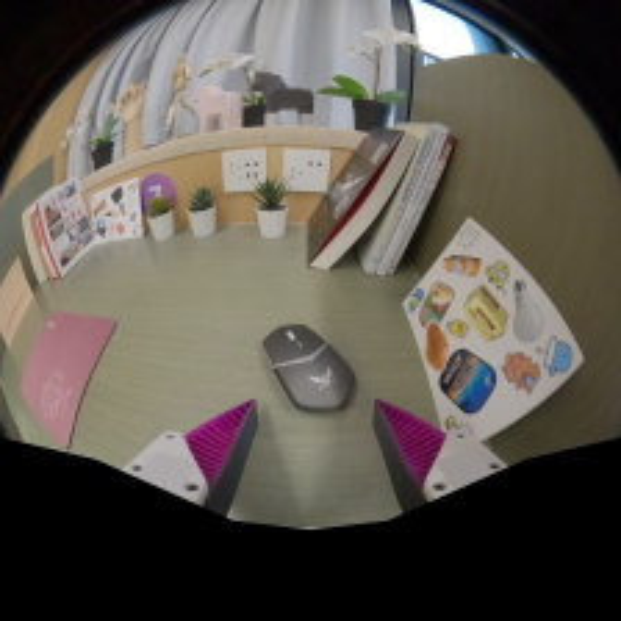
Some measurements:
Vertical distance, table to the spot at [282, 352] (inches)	1
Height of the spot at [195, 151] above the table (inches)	7
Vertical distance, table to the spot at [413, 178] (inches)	6
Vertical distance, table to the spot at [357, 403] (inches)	0
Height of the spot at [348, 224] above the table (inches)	3
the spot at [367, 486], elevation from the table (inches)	0
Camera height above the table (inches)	8
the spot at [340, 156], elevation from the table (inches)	6
